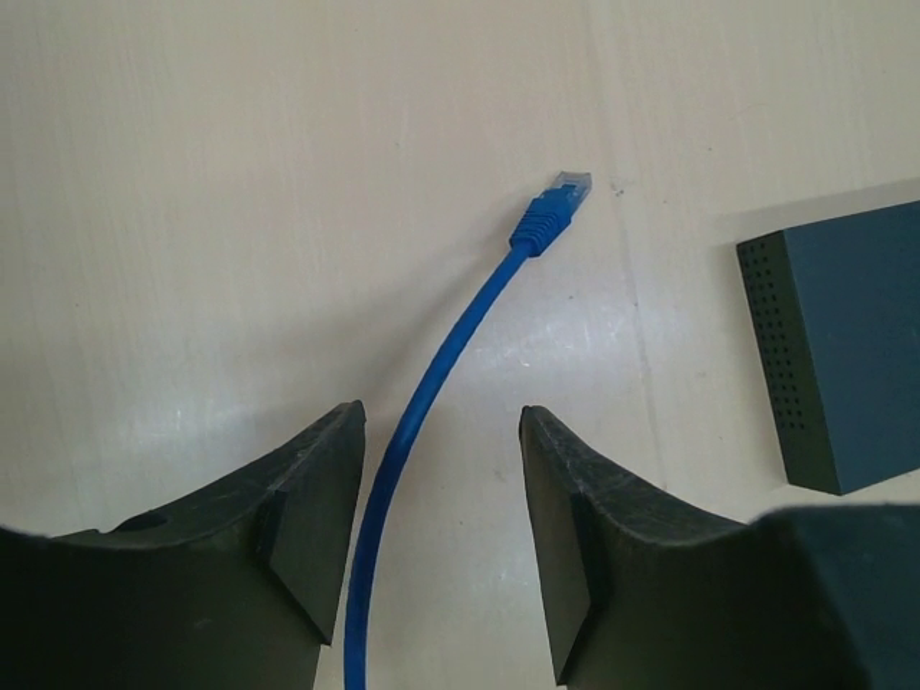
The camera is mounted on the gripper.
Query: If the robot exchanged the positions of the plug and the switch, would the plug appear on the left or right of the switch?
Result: right
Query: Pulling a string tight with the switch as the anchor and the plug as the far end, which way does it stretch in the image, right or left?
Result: left
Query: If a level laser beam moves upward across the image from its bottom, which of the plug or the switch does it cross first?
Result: the switch
